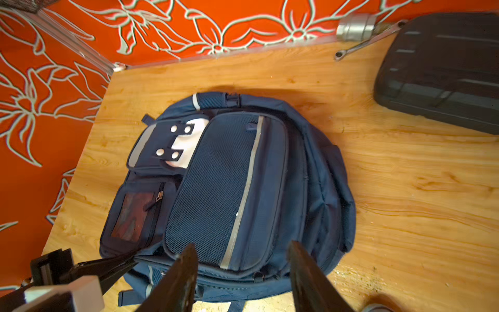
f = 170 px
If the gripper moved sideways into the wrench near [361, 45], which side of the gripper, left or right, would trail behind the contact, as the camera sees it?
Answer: left
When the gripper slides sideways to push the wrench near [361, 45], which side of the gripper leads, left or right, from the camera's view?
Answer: right
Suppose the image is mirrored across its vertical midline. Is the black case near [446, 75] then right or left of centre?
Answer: left
